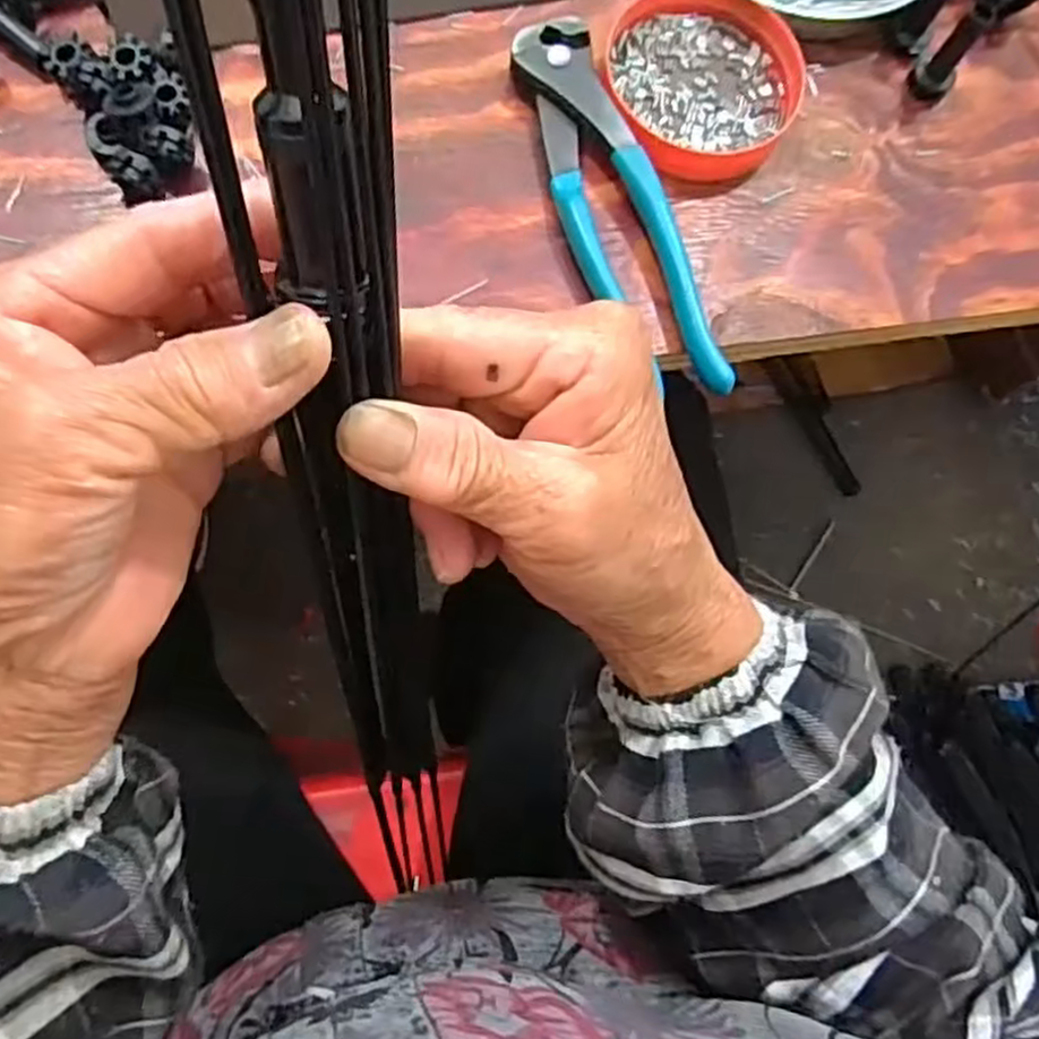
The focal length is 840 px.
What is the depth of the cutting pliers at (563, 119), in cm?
32.5
